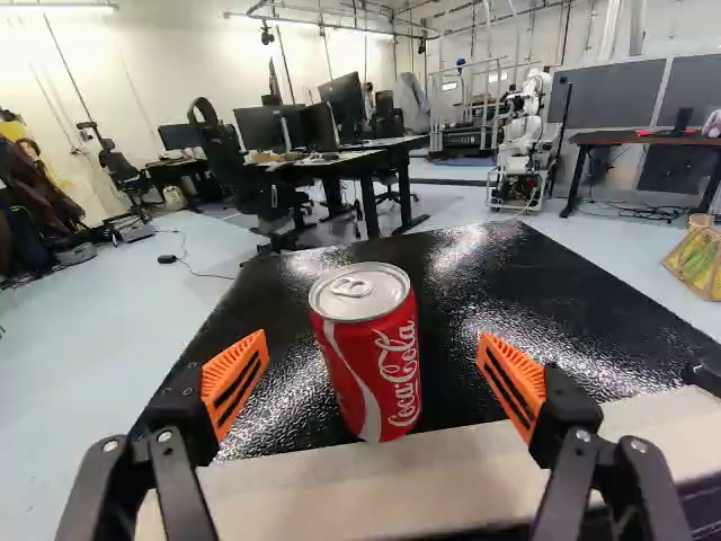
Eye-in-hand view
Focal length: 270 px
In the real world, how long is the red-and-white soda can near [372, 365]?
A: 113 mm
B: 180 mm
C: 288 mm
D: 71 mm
A: 113 mm
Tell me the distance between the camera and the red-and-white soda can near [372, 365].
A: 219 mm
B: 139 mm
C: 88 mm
B: 139 mm
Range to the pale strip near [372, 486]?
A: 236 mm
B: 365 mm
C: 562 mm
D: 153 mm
D: 153 mm
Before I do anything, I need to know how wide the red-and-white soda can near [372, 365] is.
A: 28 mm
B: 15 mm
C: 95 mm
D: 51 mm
D: 51 mm
